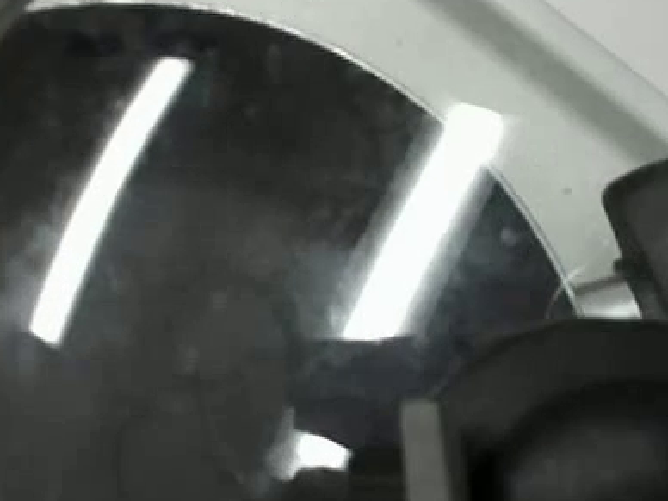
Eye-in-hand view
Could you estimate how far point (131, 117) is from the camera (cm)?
22.3 cm.
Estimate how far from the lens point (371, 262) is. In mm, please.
I'd say 220 mm.
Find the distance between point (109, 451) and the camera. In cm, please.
Around 21.8 cm.
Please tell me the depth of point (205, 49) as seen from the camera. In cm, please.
I'd say 22.5 cm.
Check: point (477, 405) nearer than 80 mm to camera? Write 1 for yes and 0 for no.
0
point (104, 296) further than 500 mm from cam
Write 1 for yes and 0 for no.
0
